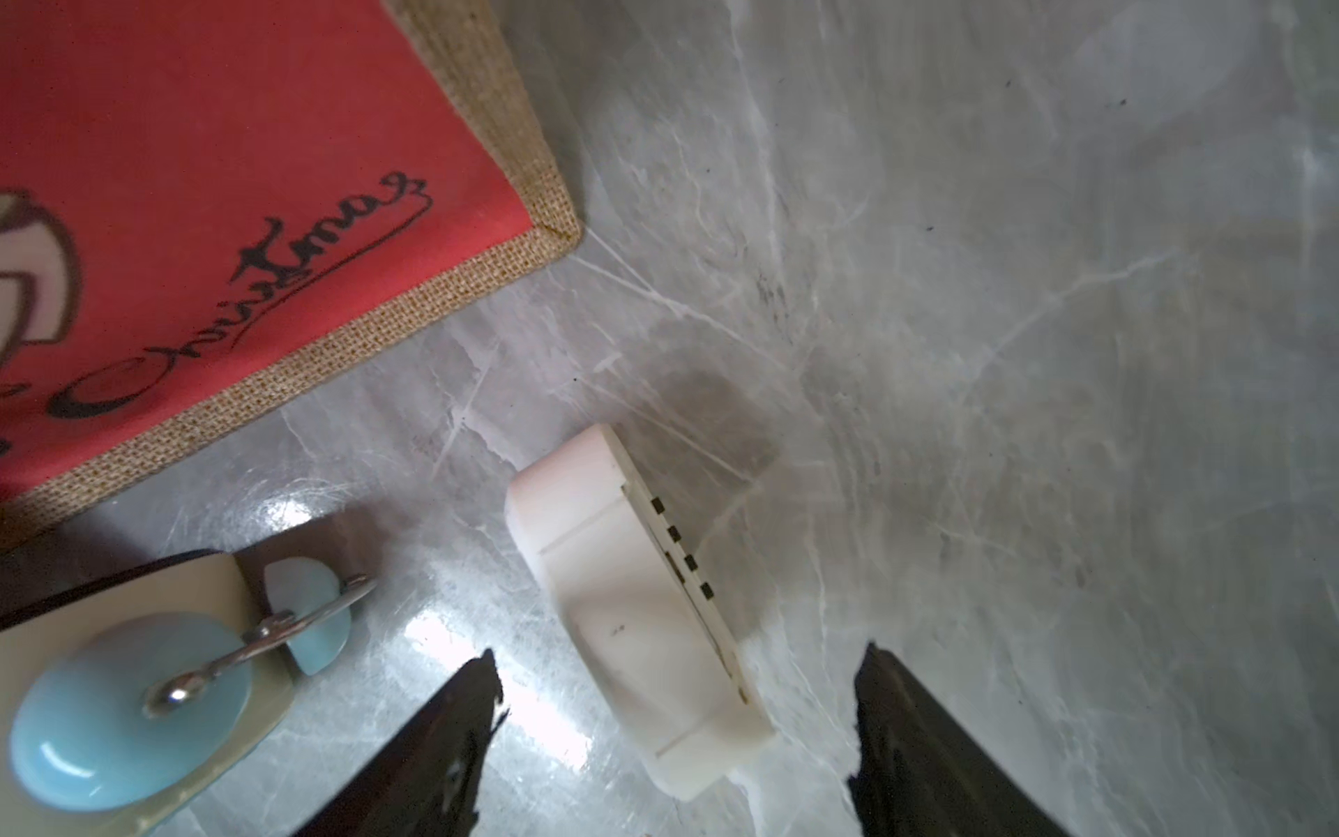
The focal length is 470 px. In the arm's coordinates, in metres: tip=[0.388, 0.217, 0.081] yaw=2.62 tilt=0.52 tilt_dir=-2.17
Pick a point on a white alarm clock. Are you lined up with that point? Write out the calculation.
White alarm clock: at (630, 608)
Going straight down, the gripper lands at: (666, 649)
Gap right in the picture ≈ -0.009 m
Gap up in the picture ≈ 0.009 m
Picture right, in the arm's axes = (cos(yaw), sin(yaw)) = (cos(2.62), sin(2.62)) = (-0.867, 0.498)
Picture up, in the arm's axes = (-sin(yaw), cos(yaw)) = (-0.498, -0.867)
Move = gap right × picture right + gap up × picture up = -0.009 × (-0.867, 0.498) + 0.009 × (-0.498, -0.867) = (0.003, -0.012) m
New position = tip + move = (0.388, 0.217) + (0.003, -0.012) = (0.391, 0.205) m
Length of the move = √(0.003² + (-0.012)²) = 0.012 m
Lined up (within 0.02 m)? 0.012 < 0.02, so yes
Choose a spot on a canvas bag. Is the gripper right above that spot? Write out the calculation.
Canvas bag: at (254, 181)
Going straight down, the gripper lands at: (666, 649)
Gap right in the picture ≈ -0.081 m
Gap up in the picture ≈ 0.092 m
Picture right, in the arm's axes = (cos(yaw), sin(yaw)) = (cos(2.62), sin(2.62)) = (-0.867, 0.498)
Picture up, in the arm's axes = (-sin(yaw), cos(yaw)) = (-0.498, -0.867)
Move = gap right × picture right + gap up × picture up = -0.081 × (-0.867, 0.498) + 0.092 × (-0.498, -0.867) = (0.024, -0.120) m
New position = tip + move = (0.388, 0.217) + (0.024, -0.120) = (0.412, 0.097) m
Length of the move = √(0.024² + (-0.120)²) = 0.122 m
Lined up (within 0.02 m)? 0.122 ≥ 0.02, so no
